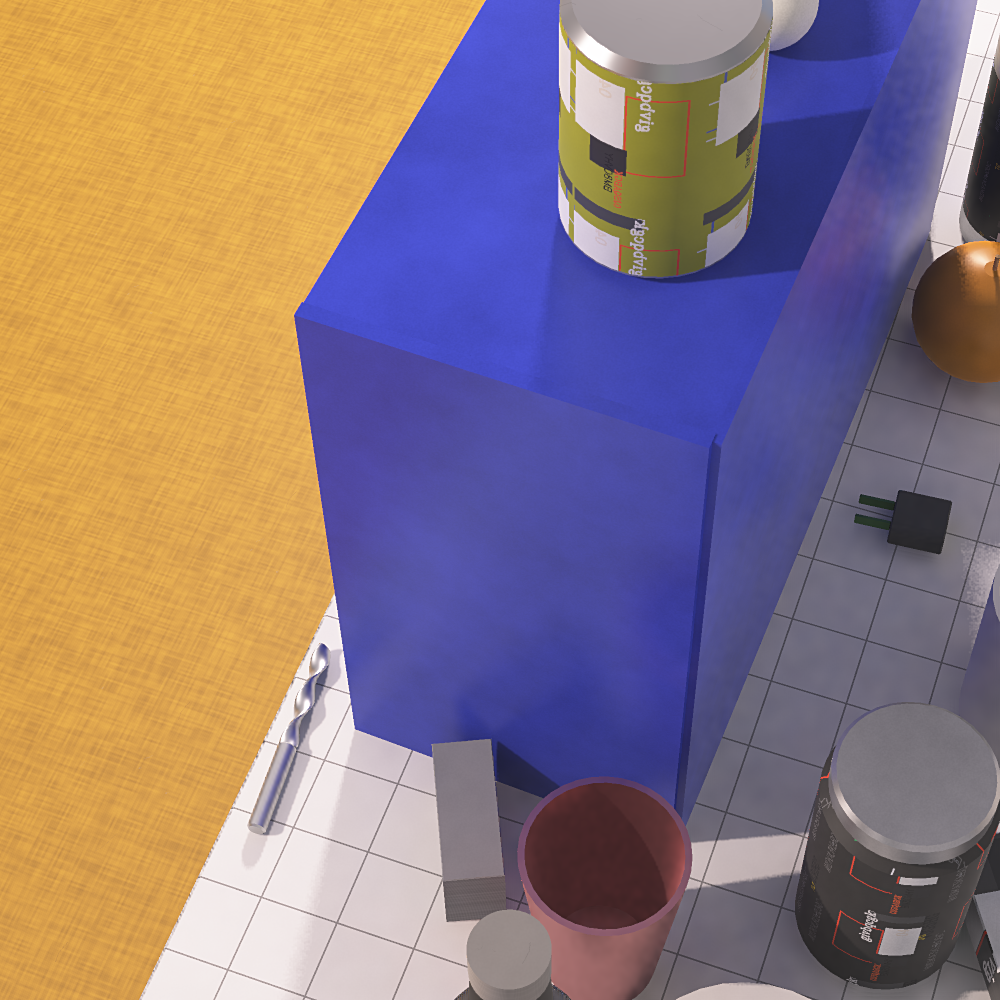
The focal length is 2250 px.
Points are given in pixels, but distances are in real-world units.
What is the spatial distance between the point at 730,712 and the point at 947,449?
204mm

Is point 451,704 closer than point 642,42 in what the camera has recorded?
No

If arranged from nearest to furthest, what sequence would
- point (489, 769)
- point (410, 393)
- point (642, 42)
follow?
point (642, 42)
point (410, 393)
point (489, 769)

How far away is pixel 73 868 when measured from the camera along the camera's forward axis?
183.3 cm

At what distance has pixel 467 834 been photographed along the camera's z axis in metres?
1.021

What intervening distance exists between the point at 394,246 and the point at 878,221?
27.8 centimetres

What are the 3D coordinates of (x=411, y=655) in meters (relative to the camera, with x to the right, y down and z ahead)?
(-0.040, 0.070, 1.018)

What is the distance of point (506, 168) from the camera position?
2.895 ft

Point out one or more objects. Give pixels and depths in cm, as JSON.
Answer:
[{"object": "jar", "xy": [897, 844], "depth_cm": 90.8}]

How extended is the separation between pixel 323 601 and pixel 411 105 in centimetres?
60.5

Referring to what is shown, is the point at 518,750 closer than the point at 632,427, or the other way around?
the point at 632,427

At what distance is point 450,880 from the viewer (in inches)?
39.69

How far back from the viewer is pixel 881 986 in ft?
3.323

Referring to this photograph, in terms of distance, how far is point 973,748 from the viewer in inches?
36.66

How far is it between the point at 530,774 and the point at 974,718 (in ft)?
0.702

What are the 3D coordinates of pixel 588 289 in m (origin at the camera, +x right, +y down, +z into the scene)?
(0.033, -0.079, 0.846)

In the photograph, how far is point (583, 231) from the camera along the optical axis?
841 millimetres

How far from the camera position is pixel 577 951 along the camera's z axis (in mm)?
952
